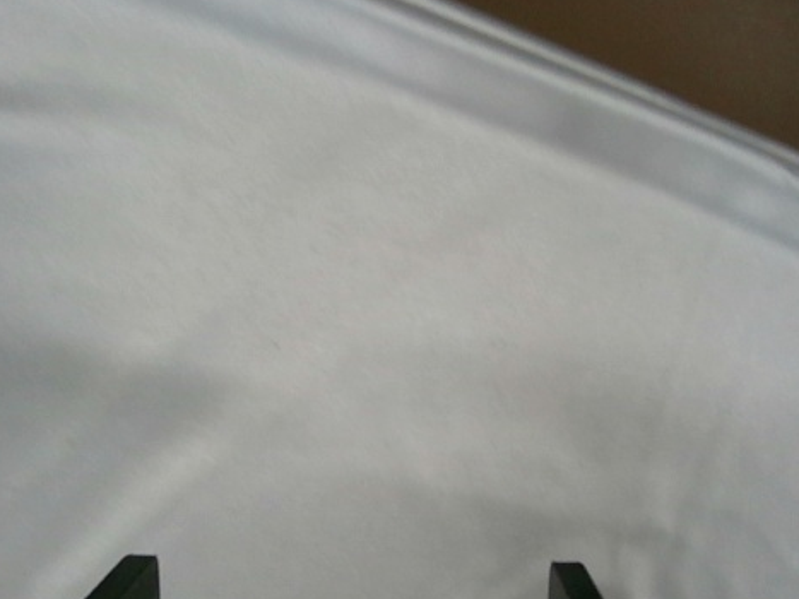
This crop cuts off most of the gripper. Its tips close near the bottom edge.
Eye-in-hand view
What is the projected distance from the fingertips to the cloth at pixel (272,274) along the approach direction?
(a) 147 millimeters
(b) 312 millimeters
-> (a) 147 millimeters
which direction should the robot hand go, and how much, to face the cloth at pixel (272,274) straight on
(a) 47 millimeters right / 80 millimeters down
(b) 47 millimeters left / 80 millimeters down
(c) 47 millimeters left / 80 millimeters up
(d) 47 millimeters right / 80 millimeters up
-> (c) 47 millimeters left / 80 millimeters up
